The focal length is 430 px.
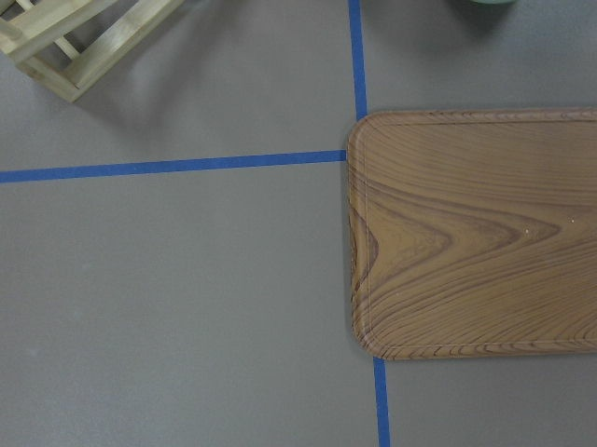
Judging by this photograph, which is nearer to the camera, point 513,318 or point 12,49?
point 12,49

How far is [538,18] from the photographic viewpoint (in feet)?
1.274

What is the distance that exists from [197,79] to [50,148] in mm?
141

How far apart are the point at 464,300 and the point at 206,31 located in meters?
0.325

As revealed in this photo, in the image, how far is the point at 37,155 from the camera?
37.9 centimetres

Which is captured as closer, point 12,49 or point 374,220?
point 12,49

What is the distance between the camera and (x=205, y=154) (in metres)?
0.382

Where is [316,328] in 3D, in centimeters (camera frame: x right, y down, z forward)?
(1.5, 9.0, 38.0)

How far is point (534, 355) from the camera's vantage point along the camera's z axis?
0.382 meters

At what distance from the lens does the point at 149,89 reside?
0.382 metres

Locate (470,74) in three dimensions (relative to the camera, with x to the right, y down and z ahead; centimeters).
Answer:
(15.3, -13.5, 38.6)

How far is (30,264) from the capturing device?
377mm

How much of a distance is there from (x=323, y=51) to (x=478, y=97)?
144mm

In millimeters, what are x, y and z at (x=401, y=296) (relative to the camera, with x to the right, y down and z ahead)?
(88, 60, 371)

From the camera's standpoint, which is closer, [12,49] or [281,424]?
[12,49]

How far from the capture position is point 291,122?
384mm

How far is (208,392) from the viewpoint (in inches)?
14.87

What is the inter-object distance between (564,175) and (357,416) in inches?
10.90

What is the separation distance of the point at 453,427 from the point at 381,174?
0.758ft

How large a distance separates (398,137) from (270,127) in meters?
0.111

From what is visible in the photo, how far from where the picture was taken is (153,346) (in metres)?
0.378
